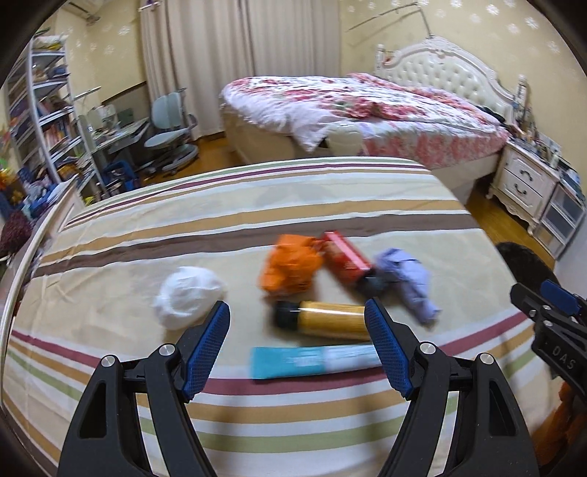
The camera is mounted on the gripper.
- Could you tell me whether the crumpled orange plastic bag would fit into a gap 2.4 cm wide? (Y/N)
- N
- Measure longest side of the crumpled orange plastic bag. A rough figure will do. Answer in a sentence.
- In the real world, the longest dimension of the crumpled orange plastic bag is about 5 cm.
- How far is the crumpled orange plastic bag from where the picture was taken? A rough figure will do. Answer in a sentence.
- The distance from the camera to the crumpled orange plastic bag is 15 cm.
